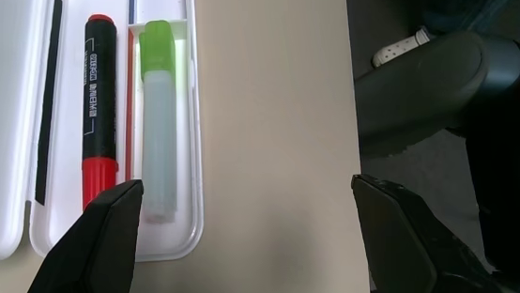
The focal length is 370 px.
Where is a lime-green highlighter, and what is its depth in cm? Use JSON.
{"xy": [158, 51], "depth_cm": 20.7}
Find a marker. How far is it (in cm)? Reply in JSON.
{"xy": [99, 163], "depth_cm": 19.3}
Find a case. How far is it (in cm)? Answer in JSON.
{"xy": [1, 118], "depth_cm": 18.7}
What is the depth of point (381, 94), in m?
0.395
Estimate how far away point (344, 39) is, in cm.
22.7
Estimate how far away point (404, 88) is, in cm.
37.8
